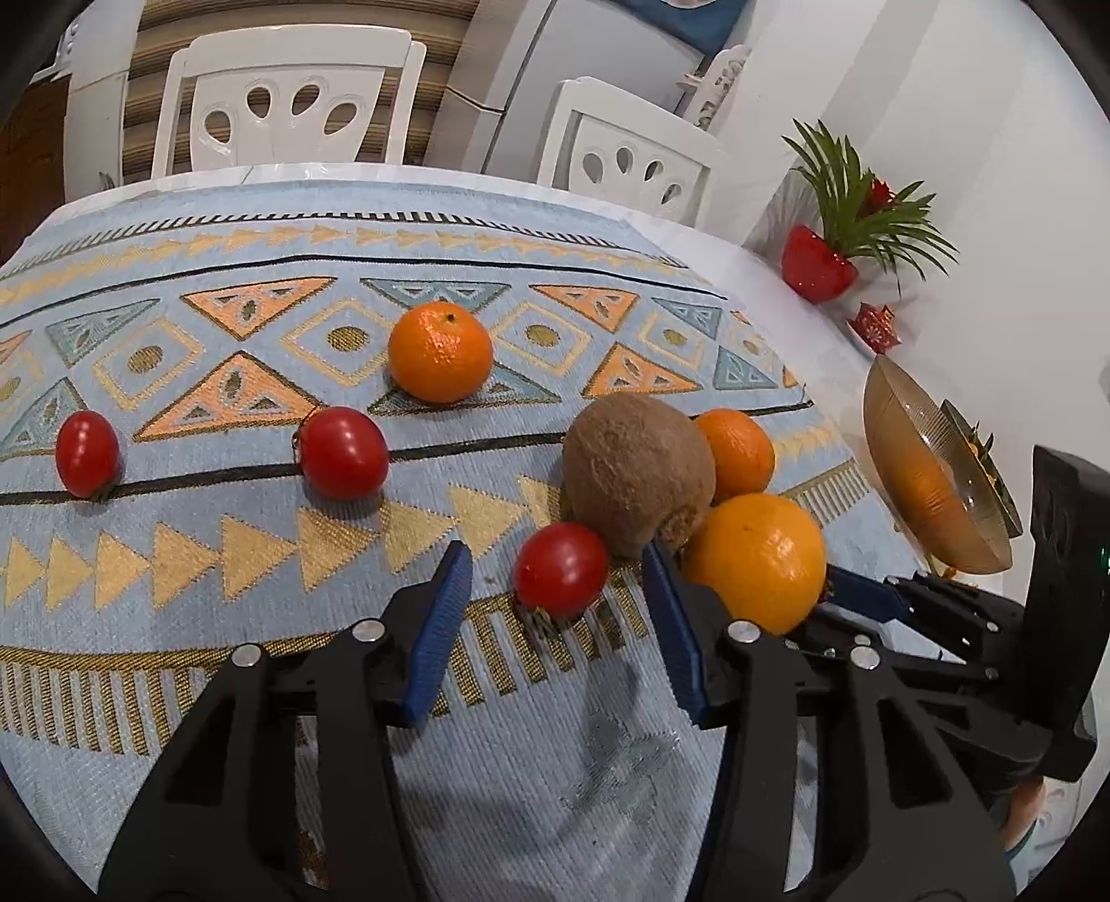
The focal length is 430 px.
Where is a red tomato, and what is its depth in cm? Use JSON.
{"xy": [560, 568], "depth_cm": 11.8}
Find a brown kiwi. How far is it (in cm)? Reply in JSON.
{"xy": [639, 472], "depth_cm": 12.4}
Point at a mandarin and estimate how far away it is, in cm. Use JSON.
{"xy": [739, 452], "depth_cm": 16.8}
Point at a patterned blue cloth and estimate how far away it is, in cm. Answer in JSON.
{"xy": [207, 624], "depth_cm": 8.3}
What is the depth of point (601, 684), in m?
0.120
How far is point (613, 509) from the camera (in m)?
0.127
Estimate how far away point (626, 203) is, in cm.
62.6
